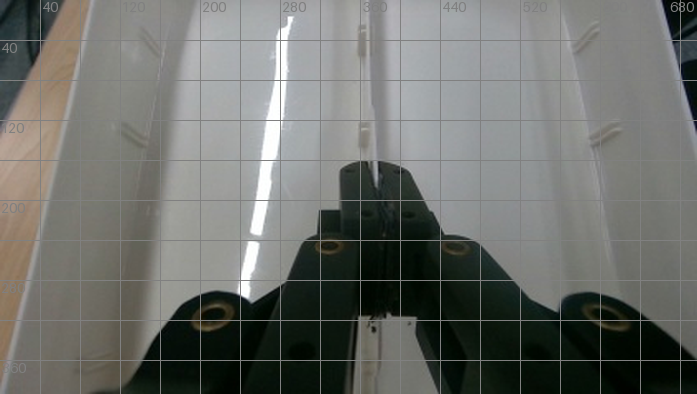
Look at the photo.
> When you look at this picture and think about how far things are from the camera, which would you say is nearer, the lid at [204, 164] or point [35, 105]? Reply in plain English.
The lid at [204, 164], by the look of it.
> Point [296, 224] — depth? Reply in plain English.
It's about 0.200 m away.
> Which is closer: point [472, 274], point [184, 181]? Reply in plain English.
Point [472, 274] is nearer.
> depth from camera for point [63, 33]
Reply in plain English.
About 0.381 m from the camera.
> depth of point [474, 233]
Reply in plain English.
Depth: 0.196 m.
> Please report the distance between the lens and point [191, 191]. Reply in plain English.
Estimated at 0.207 m.
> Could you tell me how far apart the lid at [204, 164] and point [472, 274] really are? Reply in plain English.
They're about 0.181 m apart.
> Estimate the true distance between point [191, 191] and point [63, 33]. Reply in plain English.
About 0.327 m, straight-line.
